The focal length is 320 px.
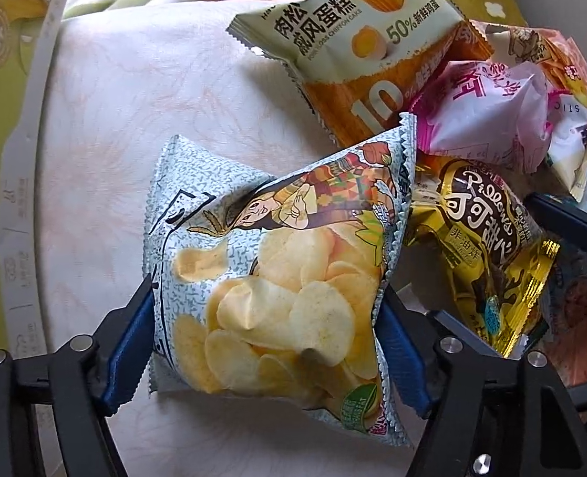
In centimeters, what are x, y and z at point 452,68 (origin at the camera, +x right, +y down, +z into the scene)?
(9.1, -9.1, 14.6)

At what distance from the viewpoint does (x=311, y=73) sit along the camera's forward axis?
14.0 centimetres

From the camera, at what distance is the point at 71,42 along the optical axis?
150 mm

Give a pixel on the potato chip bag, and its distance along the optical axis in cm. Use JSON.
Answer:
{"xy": [268, 290], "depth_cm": 8.6}

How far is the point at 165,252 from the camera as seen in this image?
0.098m

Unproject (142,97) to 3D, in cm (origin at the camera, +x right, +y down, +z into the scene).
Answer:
(-8.7, -8.0, 15.9)

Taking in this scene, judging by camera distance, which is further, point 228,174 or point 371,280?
point 228,174

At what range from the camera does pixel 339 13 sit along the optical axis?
0.406 feet

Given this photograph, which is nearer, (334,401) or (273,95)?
(334,401)

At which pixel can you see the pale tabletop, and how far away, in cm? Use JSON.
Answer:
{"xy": [163, 96], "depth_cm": 16.1}

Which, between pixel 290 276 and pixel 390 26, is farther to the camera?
pixel 390 26

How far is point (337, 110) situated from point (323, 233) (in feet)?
0.263

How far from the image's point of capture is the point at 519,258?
13.9cm

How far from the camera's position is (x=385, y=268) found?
0.308 ft

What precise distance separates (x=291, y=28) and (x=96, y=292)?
0.171 m

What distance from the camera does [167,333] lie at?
9.4 centimetres

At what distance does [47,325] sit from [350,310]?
0.150 m

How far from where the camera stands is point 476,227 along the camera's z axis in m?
0.132

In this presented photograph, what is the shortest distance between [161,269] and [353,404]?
7.6 centimetres
